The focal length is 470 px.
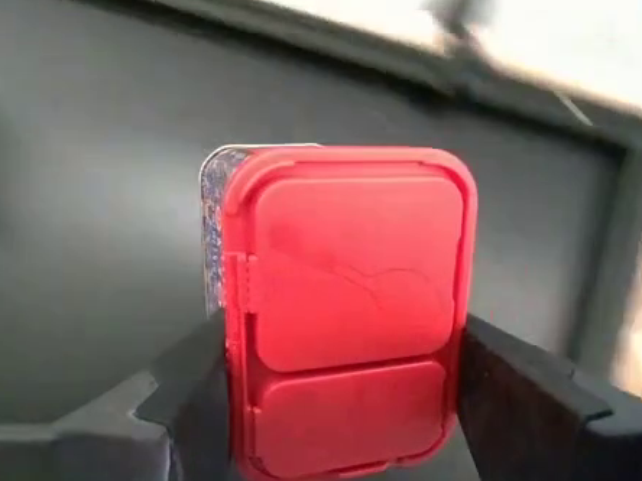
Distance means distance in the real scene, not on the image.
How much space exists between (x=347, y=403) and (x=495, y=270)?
0.200 meters

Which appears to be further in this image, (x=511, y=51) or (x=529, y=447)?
(x=511, y=51)

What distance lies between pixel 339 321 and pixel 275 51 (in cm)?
23.2

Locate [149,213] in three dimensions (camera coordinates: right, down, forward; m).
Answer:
(-0.098, -0.016, 0.263)

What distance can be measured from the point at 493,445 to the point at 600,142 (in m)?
0.253

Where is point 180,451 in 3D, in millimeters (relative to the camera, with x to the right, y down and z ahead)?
(-20, 30, 65)

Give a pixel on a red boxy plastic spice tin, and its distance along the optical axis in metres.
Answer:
[344, 312], 0.086 metres

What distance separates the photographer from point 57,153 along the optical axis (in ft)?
0.867

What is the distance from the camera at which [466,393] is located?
3.66 inches

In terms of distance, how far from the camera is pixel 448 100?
0.913 feet

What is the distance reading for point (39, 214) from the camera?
0.260m

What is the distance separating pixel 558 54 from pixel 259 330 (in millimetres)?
273

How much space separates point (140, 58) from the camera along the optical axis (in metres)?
0.274

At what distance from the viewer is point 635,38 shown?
28.5 cm

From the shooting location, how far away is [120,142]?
0.876 ft

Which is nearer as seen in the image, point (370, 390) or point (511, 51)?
point (370, 390)

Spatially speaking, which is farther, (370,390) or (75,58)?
(75,58)

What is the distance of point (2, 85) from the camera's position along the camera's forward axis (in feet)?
0.879
